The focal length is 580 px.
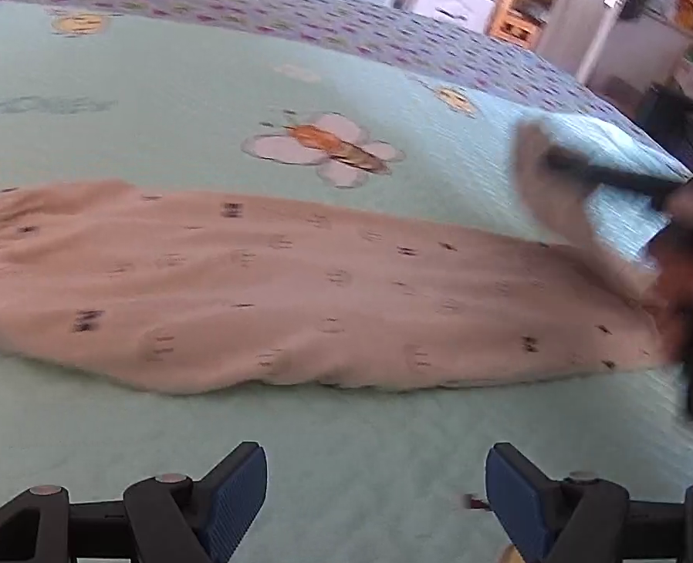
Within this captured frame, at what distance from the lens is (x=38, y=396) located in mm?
236

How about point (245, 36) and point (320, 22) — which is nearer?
point (245, 36)

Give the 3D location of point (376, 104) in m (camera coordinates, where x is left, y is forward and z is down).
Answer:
(-0.036, 0.706, -0.226)

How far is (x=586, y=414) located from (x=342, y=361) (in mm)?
171

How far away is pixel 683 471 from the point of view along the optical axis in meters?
0.319

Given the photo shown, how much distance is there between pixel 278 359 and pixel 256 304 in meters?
0.041

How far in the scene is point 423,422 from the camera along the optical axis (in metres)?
0.296

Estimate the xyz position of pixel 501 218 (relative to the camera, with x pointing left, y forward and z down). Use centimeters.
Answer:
(-15.0, 54.1, -6.2)

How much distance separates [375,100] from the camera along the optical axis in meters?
0.720

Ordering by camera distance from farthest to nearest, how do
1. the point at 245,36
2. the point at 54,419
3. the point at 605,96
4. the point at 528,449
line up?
the point at 605,96 → the point at 245,36 → the point at 528,449 → the point at 54,419

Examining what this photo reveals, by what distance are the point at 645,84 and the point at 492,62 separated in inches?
63.66

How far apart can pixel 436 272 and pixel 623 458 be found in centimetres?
18.3

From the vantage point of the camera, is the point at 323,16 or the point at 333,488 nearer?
the point at 333,488

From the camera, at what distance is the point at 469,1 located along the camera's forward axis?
224.4 cm

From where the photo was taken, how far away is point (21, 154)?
0.390 m

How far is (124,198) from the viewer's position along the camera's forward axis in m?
0.377

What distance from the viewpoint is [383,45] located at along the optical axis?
1.041 m
